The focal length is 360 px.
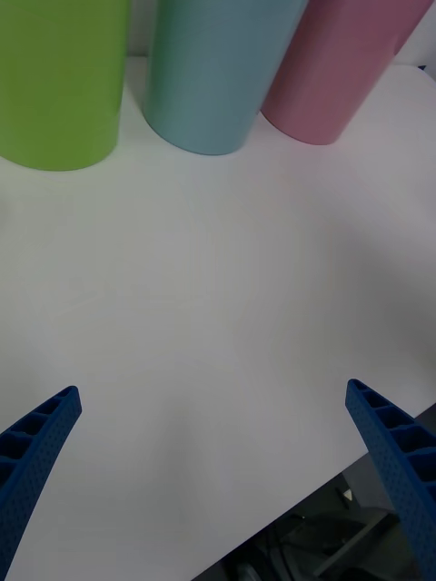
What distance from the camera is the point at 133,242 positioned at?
0.364 m

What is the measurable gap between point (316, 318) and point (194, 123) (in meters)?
0.271

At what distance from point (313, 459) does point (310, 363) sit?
0.283ft

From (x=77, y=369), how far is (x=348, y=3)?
0.479 metres

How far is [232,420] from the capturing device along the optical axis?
11.81 inches

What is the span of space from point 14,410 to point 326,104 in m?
0.518

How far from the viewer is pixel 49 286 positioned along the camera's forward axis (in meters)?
0.313

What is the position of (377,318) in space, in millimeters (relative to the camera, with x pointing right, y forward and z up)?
(181, 401, -29)

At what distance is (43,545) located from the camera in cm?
22.8

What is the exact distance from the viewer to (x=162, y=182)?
423mm

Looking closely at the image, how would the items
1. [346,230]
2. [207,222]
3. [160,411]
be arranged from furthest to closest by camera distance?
[346,230] > [207,222] > [160,411]

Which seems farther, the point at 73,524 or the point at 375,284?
the point at 375,284

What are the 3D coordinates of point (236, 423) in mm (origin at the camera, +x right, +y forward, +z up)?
(17, 300, -110)

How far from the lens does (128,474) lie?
260 millimetres

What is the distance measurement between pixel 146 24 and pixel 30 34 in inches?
12.08

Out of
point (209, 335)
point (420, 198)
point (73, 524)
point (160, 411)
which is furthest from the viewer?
point (420, 198)

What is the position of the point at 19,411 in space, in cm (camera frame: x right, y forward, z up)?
(-14.4, 25.8, -8.7)

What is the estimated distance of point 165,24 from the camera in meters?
0.362

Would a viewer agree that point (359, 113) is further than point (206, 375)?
Yes

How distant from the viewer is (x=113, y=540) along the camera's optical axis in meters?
0.240

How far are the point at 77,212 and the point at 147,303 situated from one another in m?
0.126

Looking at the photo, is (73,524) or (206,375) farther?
(206,375)

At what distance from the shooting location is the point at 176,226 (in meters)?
0.391
